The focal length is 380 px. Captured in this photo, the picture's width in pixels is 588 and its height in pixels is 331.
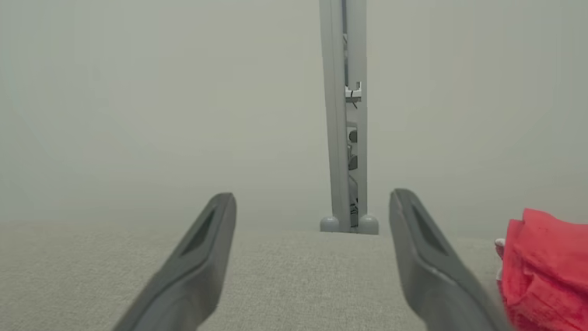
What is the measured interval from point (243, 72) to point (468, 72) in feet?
1.277

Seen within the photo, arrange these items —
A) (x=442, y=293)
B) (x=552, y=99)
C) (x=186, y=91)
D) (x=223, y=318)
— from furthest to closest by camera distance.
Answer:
(x=186, y=91), (x=552, y=99), (x=223, y=318), (x=442, y=293)

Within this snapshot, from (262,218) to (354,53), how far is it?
0.375 m

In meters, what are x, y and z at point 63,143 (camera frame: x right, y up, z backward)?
(-0.505, 0.048, -0.854)

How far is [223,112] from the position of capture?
742 millimetres

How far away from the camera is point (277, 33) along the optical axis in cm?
66.7

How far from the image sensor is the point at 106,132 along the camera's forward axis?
817 millimetres

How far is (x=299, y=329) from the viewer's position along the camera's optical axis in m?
0.303

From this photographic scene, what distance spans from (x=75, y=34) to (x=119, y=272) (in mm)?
558

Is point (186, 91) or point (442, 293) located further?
point (186, 91)

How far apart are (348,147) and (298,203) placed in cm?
15.5

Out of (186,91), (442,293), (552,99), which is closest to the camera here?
(442,293)

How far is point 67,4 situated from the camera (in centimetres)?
73.2

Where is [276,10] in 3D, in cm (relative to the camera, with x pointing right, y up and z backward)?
(-3.0, 26.3, -65.4)

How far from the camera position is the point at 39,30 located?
2.507 ft

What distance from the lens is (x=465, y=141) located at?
65.8 centimetres

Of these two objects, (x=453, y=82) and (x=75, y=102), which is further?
(x=75, y=102)

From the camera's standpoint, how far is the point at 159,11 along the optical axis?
699 millimetres

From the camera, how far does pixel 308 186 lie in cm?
75.6

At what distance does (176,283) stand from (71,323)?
324 millimetres

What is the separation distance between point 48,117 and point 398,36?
74.0cm

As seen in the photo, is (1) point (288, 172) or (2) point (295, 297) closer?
(2) point (295, 297)

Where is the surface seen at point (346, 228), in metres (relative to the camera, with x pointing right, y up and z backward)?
(0.107, -0.129, -0.777)
